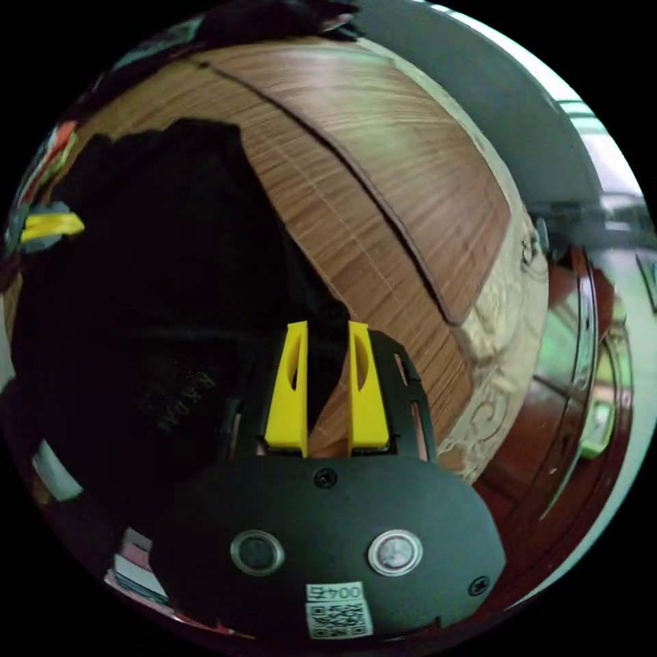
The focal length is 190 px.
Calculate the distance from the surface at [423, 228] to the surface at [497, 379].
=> 53.9 centimeters
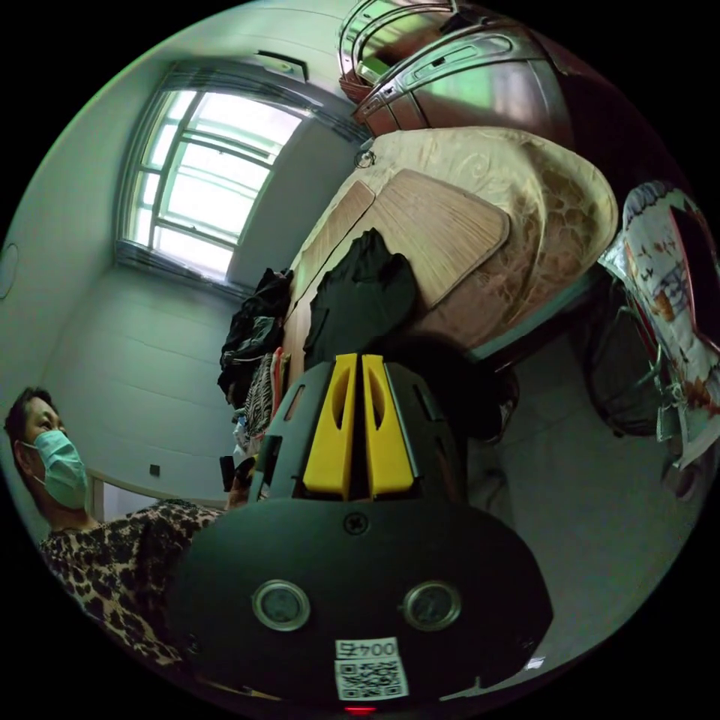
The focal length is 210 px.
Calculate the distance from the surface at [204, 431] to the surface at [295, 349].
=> 226.7 centimeters
